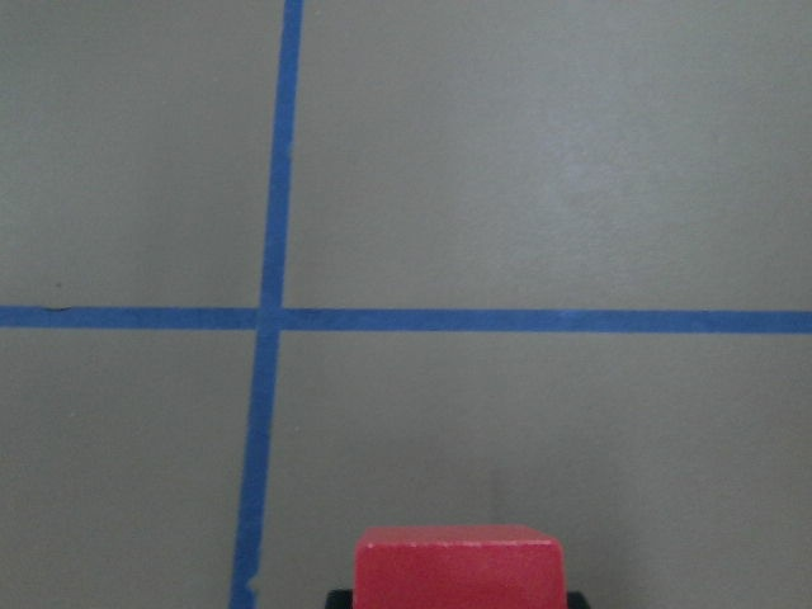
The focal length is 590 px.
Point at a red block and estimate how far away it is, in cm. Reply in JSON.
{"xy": [495, 565], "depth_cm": 14.0}
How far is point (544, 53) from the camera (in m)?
0.290
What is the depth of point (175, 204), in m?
0.271
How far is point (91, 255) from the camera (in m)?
0.265
